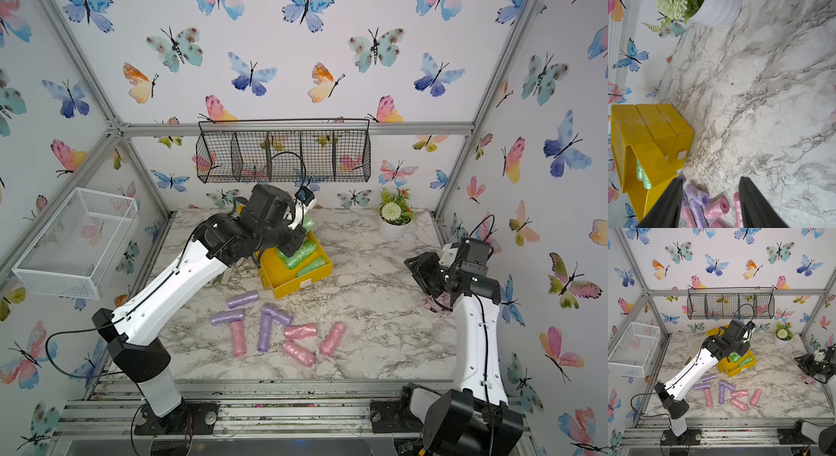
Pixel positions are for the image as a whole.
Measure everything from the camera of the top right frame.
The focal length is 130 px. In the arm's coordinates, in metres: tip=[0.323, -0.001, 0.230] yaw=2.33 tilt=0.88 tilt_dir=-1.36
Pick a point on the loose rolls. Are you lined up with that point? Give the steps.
Loose rolls: pixel (715, 207)
Spot straight below the gripper: (790, 136)
Gap right in the picture ≈ -0.177 m
Gap up in the picture ≈ -0.223 m
Picture right, in the arm's axes = (cos(yaw), sin(yaw)) = (cos(2.33), sin(2.33)) = (-0.688, 0.725)
Picture up, in the arm's axes = (-sin(yaw), cos(yaw)) = (-0.725, -0.688)
Move = gap right · picture right + gap up · picture up = -0.177 · (-0.688, 0.725) + (-0.223) · (-0.725, -0.688) = (0.283, 0.025) m
Goal = tip + move = (0.323, -0.001) + (0.283, 0.025) = (0.606, 0.024) m
Length of the move = √(0.283² + 0.025²) = 0.284 m
Lined up (within 0.02 m)? 0.284 ≥ 0.02, so no
